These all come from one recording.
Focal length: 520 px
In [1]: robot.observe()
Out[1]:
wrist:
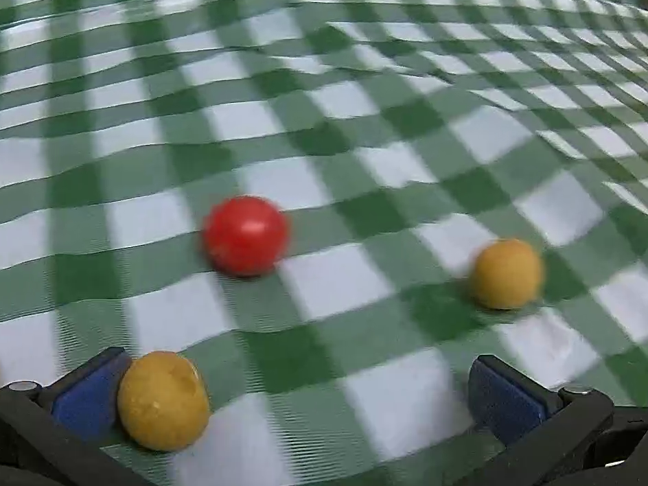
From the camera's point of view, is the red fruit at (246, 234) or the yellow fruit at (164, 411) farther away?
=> The red fruit.
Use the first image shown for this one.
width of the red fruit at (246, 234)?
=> 31 millimeters.
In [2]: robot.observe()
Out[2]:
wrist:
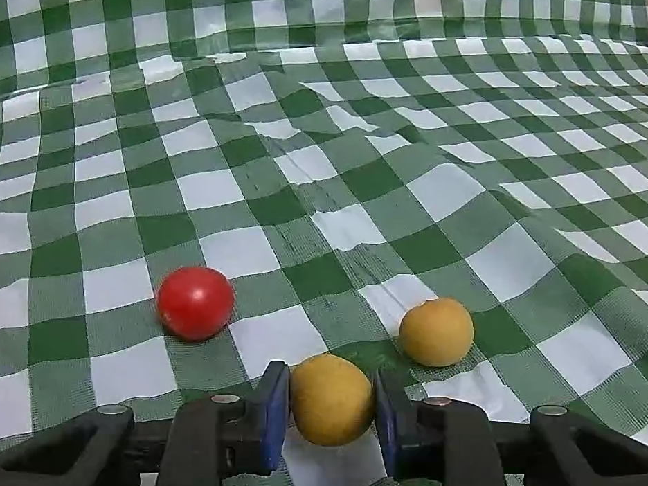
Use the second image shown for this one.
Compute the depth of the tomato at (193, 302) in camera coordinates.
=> 191 millimeters.
